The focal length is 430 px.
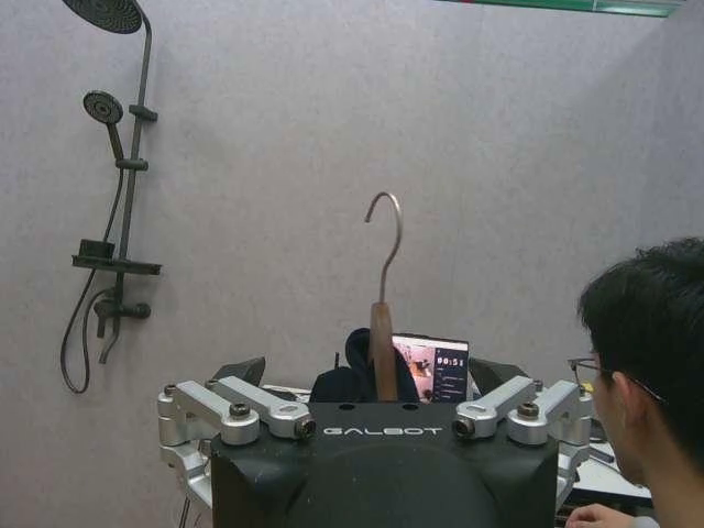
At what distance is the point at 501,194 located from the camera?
5.076 ft

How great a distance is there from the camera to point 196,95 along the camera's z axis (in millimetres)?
1602

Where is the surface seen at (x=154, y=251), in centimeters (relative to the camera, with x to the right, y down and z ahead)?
(-72.7, -5.9, 161.1)

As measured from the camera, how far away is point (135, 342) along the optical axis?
1614 mm

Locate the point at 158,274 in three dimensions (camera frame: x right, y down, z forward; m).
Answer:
(-0.693, 0.027, 1.572)

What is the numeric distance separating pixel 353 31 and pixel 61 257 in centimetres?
138.9

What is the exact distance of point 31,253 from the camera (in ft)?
5.360

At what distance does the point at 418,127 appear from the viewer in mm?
1561

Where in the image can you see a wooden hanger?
(381, 350)

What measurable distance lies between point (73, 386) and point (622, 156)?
2189 millimetres

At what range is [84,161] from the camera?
162.3cm

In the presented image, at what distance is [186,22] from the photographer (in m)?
1.603

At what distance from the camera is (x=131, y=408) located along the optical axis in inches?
63.57

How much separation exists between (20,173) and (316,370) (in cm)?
135.7

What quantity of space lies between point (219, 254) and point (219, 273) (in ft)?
0.228
